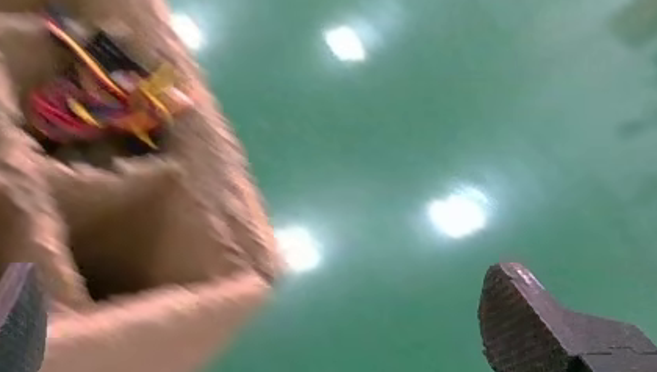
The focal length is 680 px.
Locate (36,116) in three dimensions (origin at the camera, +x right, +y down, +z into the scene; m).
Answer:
(-0.168, -0.041, 0.378)

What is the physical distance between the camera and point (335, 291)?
5.831 ft

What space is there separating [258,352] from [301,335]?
13.7 cm

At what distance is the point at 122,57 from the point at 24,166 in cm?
10.0

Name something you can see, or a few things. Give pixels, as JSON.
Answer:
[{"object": "divided cardboard box", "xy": [143, 333]}]

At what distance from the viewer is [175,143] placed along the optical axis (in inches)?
15.59

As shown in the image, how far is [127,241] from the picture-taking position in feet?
1.38

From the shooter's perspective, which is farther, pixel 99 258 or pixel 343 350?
pixel 343 350

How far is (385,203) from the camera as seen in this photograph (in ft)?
6.79

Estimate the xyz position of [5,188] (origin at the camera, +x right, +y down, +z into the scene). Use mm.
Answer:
(-160, 0, 318)

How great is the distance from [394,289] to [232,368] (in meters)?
0.59

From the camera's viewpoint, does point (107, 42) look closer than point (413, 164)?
Yes

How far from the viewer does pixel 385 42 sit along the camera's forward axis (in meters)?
2.51

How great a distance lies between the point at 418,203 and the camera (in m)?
2.16

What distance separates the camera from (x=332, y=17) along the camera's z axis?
7.889 feet

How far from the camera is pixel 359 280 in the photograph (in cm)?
184.8

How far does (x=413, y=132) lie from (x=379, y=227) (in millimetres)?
463

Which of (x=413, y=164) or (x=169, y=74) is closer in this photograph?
(x=169, y=74)
